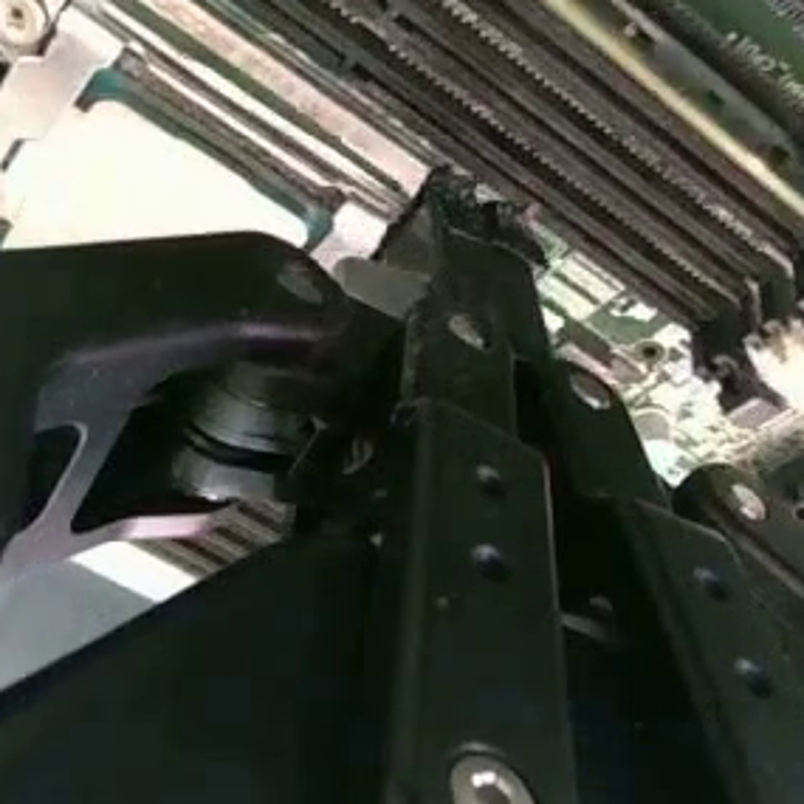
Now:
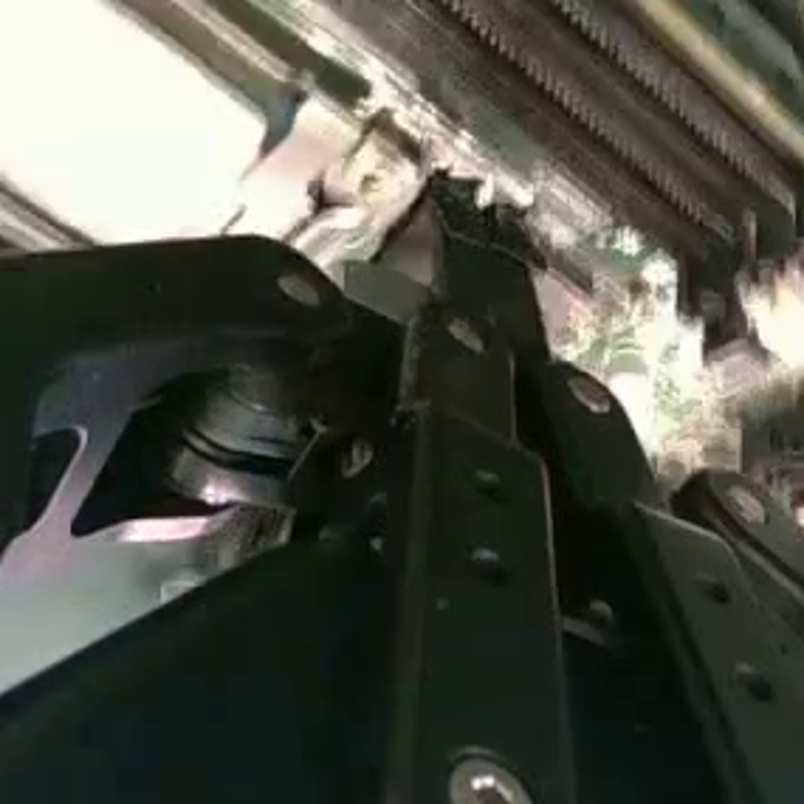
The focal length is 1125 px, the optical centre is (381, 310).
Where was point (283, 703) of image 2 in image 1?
on the gripper
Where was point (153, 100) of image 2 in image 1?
[203, 212]
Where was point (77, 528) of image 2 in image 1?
on the gripper
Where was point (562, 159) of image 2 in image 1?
[579, 241]
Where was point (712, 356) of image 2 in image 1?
[726, 408]
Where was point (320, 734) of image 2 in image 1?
on the gripper
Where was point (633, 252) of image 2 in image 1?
[646, 318]
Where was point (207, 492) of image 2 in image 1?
moved
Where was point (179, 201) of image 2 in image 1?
hidden
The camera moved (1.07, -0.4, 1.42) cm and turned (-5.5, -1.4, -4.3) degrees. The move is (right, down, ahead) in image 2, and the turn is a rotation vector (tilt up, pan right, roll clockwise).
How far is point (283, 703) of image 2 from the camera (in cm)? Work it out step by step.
In image 1: it moves with the camera, so can't triangulate
Depth by eye: about 7.0 cm
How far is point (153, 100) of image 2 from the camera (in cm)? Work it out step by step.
In image 1: (203, 212)
Lens distortion: small
With the camera's turn undone = (203, 212) rotated by (5.5, 1.4, 4.3) degrees = (241, 90)
Shift in x = 241 - 153 = 88 px
Pixels from centre = 241 - 381 = -140 px
Depth = (focal length * move right - pixels from centre * move ahead) / shift = (1125 * 1.07 - (-140) * 1.42) / 88 = (1203.75 - (-198.8)) / 88 = 1402.55 / 88 = 15.9 cm
